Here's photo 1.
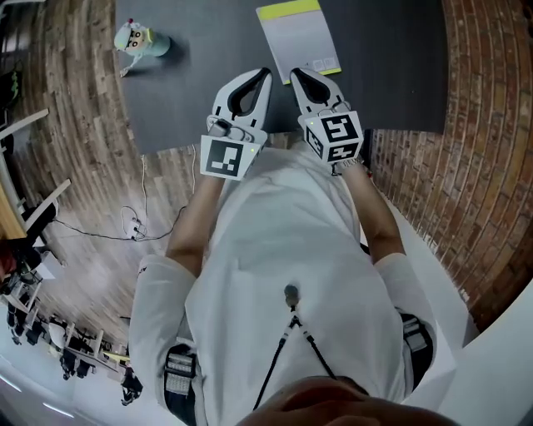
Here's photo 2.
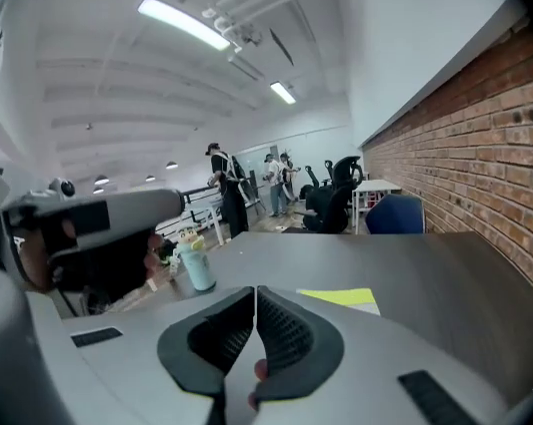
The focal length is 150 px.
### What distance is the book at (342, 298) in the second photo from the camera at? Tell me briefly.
Close to 1.1 ft.

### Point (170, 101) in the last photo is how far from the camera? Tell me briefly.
Maybe 10.3 ft.

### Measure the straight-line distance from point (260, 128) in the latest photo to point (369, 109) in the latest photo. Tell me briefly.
Around 14.4 ft.

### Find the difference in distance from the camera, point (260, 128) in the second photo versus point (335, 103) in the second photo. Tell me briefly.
4.6 ft.

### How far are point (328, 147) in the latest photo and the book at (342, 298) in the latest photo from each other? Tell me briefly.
It's about 17.1 ft.

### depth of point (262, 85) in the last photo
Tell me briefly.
Looks like 11.7 ft.

